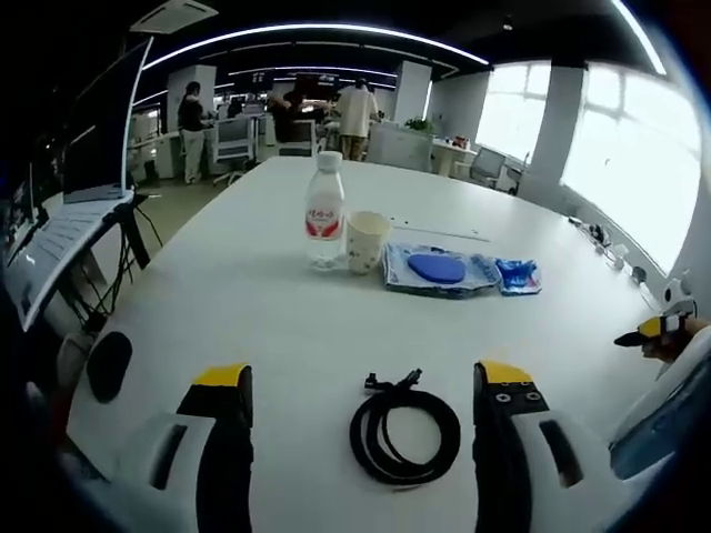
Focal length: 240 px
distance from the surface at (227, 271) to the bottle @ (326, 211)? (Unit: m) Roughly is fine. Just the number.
0.19
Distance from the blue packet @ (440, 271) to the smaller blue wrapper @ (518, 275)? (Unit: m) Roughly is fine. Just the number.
0.19
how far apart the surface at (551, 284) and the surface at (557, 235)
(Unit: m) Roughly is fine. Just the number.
0.51
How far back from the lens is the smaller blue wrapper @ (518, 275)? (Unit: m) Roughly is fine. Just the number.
0.41
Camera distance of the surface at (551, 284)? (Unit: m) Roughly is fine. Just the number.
0.43
